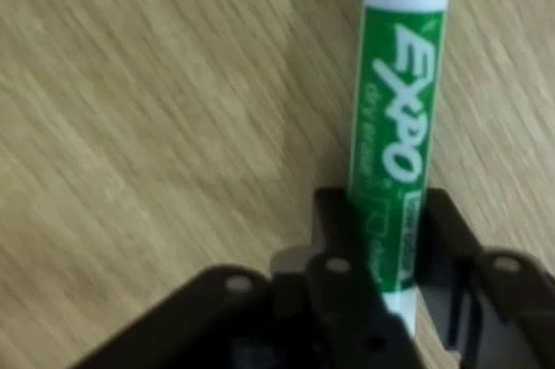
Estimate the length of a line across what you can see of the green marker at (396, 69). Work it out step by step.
Actual size ≈ 1.5 cm
Opposite edges: (359, 65), (437, 74)
Size in the image = √((437 - 359)² + (74 - 65)²) = 79 px
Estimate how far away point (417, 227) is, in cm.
15.3
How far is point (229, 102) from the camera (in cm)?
15.2
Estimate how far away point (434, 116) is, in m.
0.154
